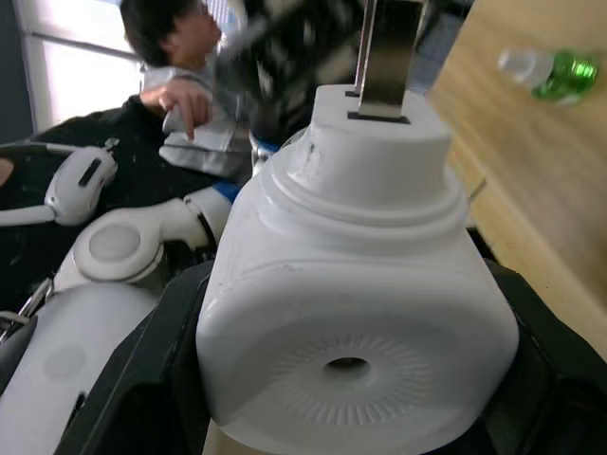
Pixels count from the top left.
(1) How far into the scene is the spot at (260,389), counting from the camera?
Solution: 0.070 m
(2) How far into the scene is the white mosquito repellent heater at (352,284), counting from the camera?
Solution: 0.057 m
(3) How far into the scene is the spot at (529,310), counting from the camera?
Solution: 0.068 m
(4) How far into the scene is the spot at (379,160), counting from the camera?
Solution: 0.056 m
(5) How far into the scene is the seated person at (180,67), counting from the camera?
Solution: 0.946 m
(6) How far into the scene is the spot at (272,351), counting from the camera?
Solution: 0.063 m
